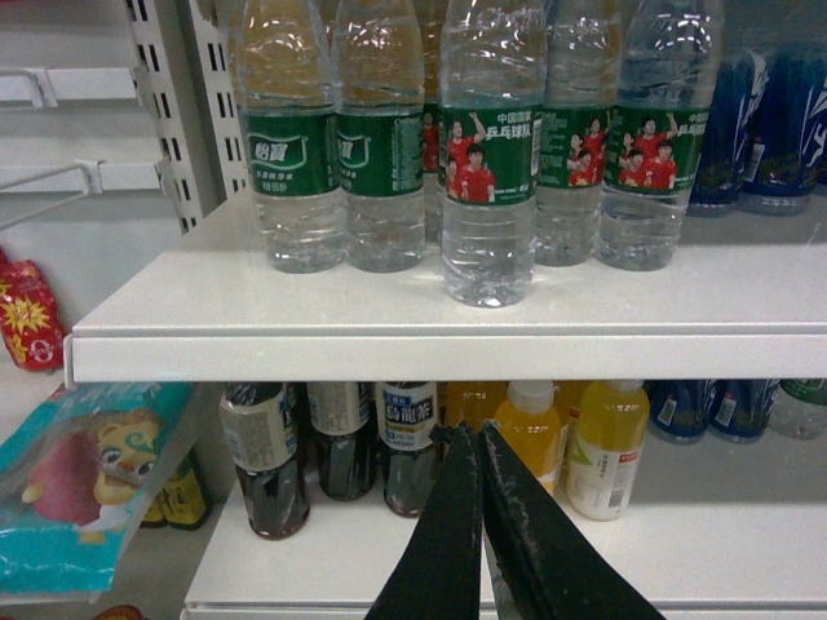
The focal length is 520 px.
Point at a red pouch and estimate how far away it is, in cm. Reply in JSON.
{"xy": [32, 328], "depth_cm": 70.2}
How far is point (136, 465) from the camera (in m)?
0.516
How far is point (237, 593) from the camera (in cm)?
49.4
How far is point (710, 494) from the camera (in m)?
0.593
